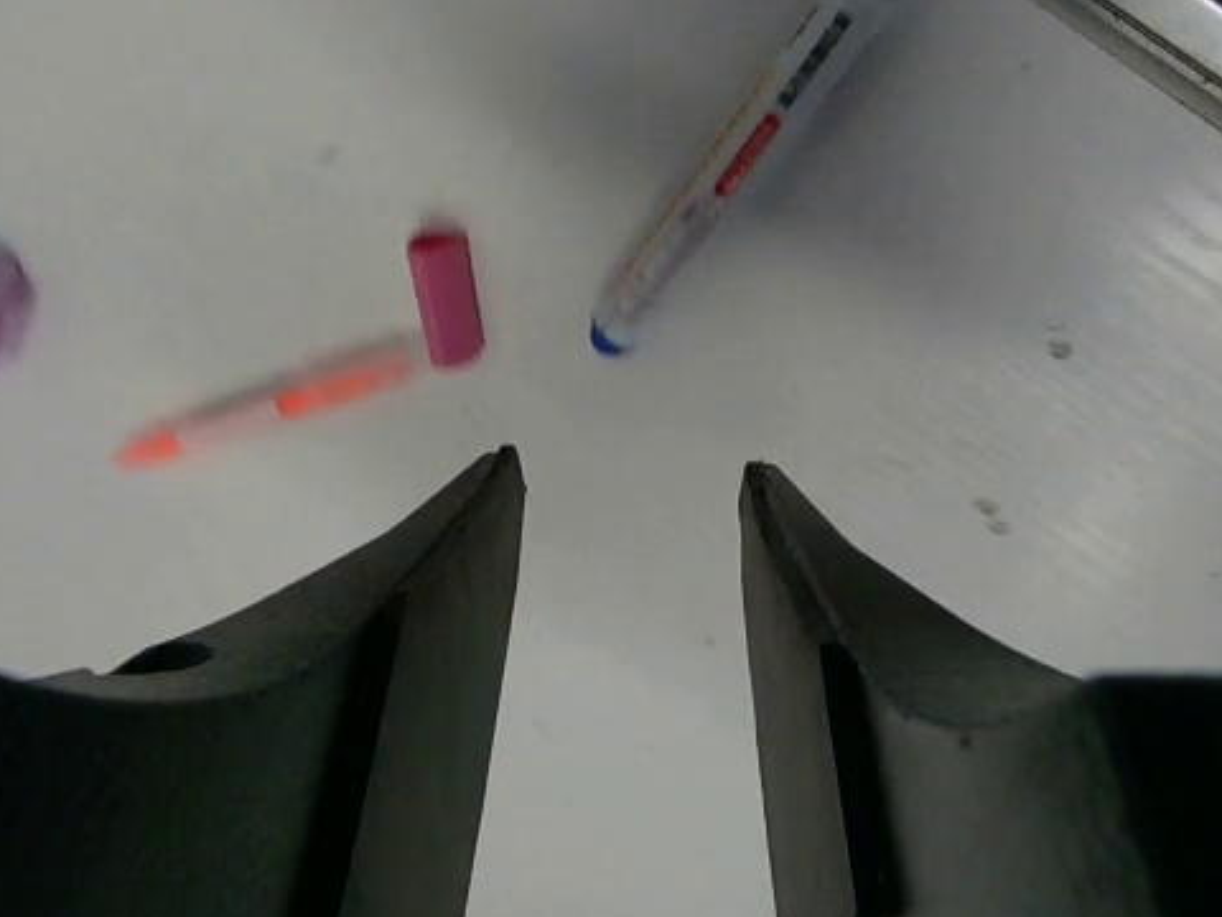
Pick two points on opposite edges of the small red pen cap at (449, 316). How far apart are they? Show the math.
Real span ≈ 3.2 cm
Opposite edges: (434, 229), (458, 365)
Span in the image = sqrt((458 - 434)^2 + (365 - 229)^2) = 138 px
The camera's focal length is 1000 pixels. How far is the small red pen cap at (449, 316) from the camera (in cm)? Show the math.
Distance = focal length * real span / span in the image = 1000 * 3.2 / 138 = 23.2 cm
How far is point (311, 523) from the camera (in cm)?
29.3
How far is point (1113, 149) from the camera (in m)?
0.162
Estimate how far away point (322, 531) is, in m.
0.294
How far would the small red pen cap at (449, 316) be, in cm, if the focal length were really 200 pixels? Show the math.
Distance = focal length * real span / span in the image = 200 * 3.2 / 138 = 4.6 cm
